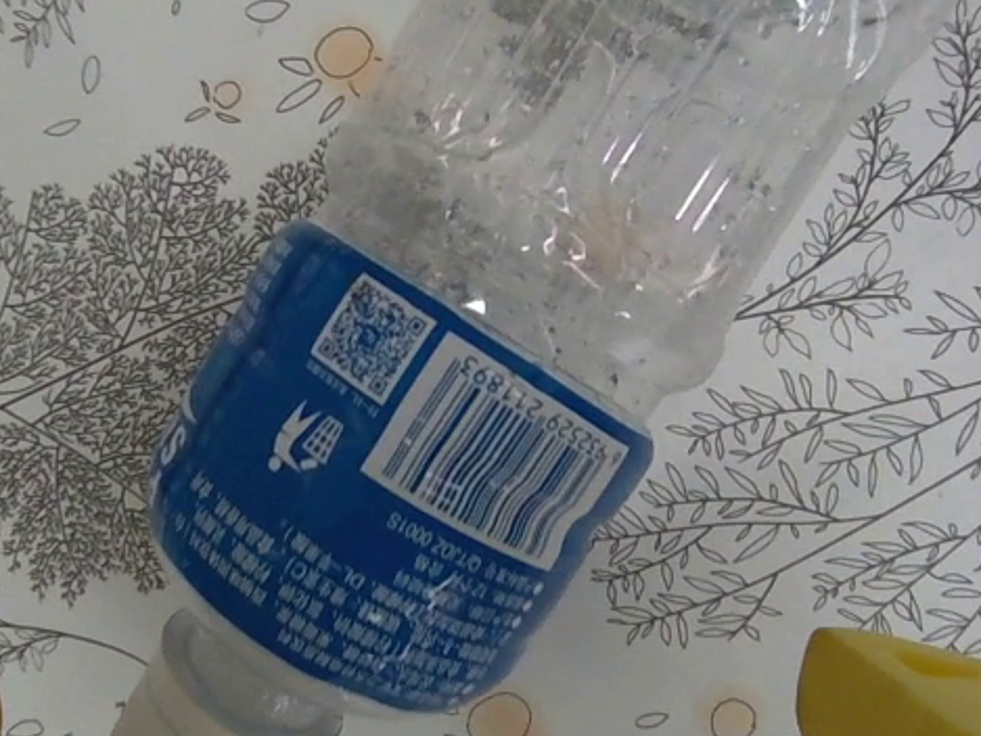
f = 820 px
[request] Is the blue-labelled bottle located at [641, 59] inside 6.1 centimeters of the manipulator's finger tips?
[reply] no
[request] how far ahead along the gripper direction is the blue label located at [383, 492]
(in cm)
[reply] 1.0
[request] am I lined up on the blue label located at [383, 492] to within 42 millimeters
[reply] yes
